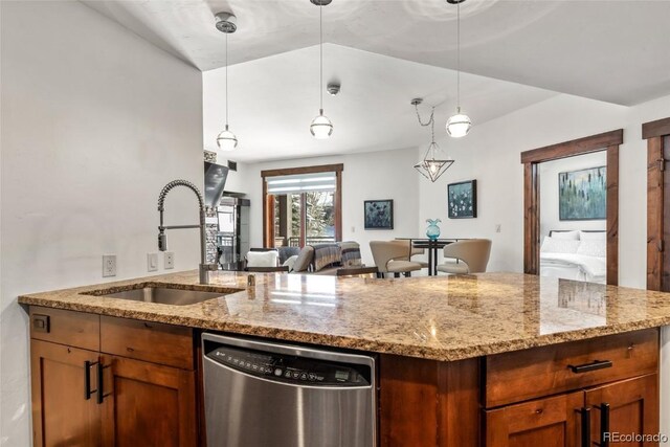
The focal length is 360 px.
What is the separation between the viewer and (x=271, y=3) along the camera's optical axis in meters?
1.84

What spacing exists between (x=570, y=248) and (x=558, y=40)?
17.2 feet

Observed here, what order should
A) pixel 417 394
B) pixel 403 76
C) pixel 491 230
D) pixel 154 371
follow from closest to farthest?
pixel 417 394 < pixel 154 371 < pixel 403 76 < pixel 491 230

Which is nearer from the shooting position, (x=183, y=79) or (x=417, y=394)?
(x=417, y=394)

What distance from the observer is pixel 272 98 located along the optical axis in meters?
4.05

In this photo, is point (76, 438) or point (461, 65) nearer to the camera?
point (76, 438)

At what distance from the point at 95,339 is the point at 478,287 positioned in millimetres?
1654

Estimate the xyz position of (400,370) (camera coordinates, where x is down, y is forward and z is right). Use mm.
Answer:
(383, 941, 171)

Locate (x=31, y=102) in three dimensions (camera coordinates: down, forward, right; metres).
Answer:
(-0.55, 1.62, -1.37)

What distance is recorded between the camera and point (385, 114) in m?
4.68

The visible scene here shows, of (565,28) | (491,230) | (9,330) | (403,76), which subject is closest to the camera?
(9,330)

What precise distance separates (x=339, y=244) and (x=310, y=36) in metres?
3.99

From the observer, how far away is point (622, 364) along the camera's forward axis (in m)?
1.09

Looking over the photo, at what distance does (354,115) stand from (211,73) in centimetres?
195

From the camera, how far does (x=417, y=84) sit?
3.65m

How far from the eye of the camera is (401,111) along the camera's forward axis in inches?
179

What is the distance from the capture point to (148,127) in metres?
2.16

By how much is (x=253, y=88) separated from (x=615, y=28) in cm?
298

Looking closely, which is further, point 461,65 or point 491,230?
point 491,230

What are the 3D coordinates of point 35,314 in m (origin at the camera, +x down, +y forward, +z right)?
(0.40, 1.59, -1.32)

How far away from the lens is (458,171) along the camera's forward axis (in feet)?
19.0

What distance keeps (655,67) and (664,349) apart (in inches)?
85.8

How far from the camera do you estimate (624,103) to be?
10.4 feet
